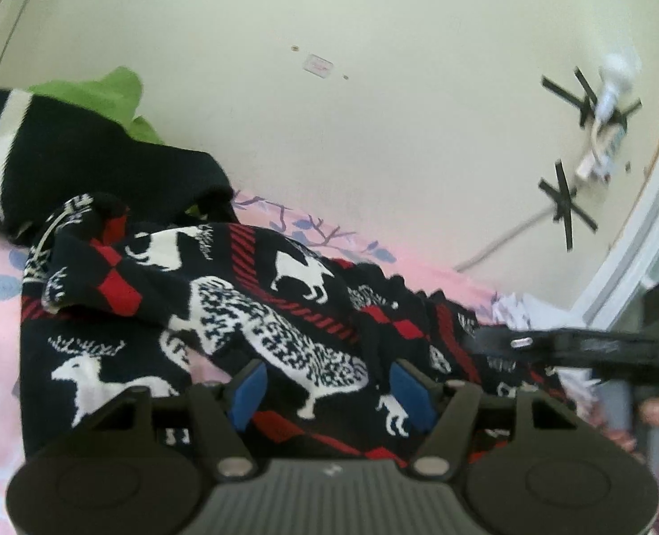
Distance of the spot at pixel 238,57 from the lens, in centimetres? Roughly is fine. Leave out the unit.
35
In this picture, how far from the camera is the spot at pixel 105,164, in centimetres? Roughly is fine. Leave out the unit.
21
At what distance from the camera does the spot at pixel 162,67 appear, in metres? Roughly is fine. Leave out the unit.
0.34
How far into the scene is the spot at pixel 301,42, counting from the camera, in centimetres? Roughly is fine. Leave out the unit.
35
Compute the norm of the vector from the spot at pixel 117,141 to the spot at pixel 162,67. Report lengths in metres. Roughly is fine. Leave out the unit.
0.20
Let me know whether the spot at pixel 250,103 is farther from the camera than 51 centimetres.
No.
